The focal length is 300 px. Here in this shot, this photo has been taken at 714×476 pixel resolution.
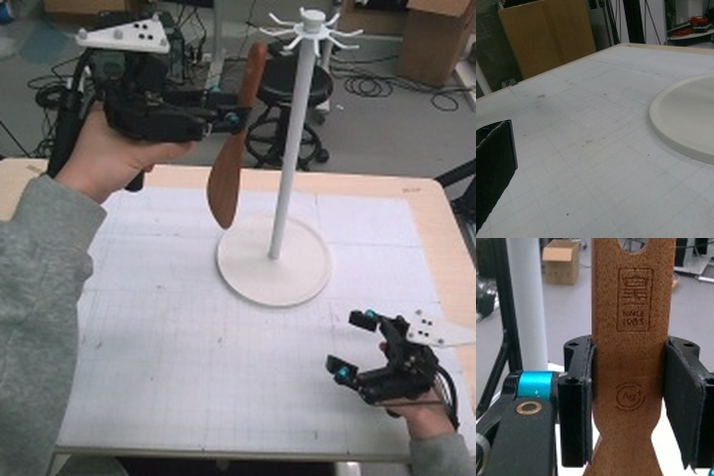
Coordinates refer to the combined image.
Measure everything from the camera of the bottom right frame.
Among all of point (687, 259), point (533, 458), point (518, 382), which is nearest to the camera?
point (533, 458)

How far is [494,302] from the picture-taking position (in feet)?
7.644

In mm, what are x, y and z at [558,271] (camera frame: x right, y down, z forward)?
(-352, -825, 2820)

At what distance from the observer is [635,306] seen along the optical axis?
9.4cm

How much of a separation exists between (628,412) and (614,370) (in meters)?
0.017

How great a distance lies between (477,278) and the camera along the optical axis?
8.796ft

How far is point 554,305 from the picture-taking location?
246.2cm

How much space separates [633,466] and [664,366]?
0.124 ft

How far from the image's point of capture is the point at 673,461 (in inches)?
20.09

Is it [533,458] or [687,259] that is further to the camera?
[687,259]

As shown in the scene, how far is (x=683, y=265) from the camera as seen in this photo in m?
3.446

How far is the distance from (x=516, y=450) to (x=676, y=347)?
6.0 centimetres

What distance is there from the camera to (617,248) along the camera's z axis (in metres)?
0.089

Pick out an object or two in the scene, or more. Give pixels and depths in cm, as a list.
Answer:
- spatula (631, 320): 9.5 cm

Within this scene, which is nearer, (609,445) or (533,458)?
(533,458)

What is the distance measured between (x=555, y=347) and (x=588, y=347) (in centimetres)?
182.3

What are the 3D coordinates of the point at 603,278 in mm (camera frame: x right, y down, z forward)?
(3, -25, 92)

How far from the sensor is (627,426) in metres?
0.106
